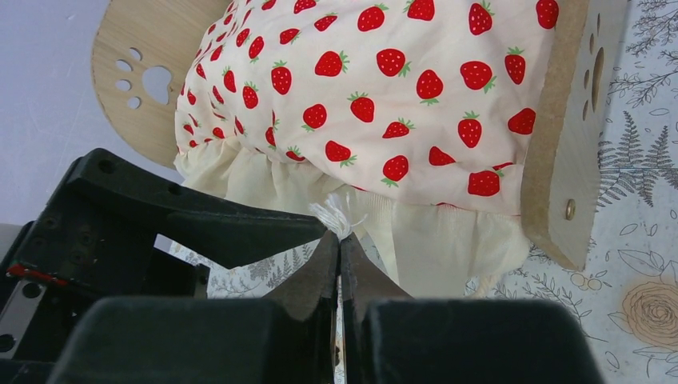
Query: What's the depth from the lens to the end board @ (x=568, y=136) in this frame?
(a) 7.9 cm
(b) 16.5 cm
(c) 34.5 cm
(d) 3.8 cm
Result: b
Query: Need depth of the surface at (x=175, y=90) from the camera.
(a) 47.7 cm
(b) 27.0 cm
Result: a
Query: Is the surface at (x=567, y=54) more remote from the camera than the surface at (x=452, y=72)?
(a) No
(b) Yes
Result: a
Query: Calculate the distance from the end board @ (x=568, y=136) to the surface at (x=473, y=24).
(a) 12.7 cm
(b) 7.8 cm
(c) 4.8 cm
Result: b
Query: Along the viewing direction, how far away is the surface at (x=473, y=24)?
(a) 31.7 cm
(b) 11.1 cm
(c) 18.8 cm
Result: c
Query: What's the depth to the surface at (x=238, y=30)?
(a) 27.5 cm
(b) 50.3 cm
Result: a
